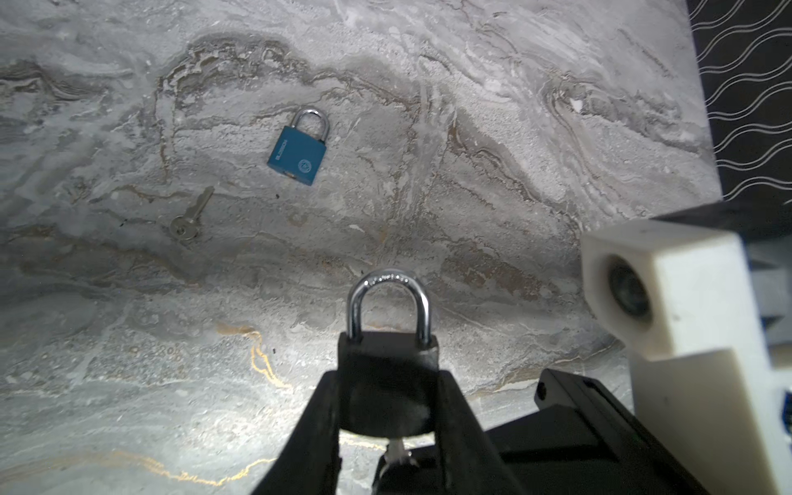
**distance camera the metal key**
The depth is 205 millimetres.

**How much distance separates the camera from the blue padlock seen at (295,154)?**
The camera is 226 millimetres from the blue padlock seen at (295,154).

